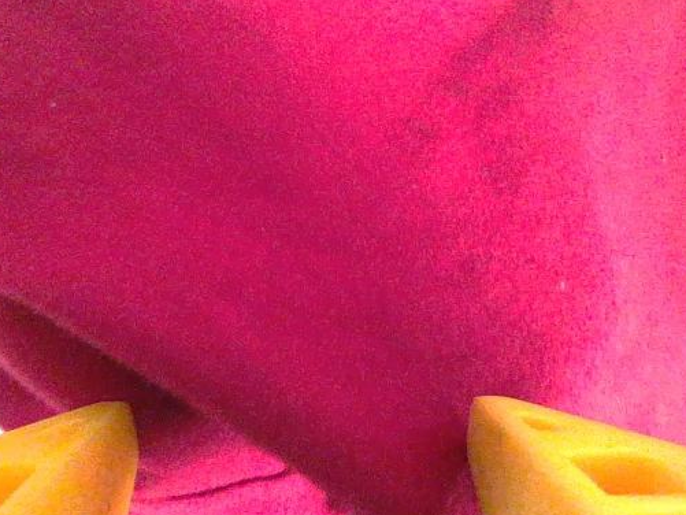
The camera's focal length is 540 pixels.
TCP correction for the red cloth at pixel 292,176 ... 0.1 inches left; 1.2 inches up
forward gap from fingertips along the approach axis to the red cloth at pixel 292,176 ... 1.6 inches
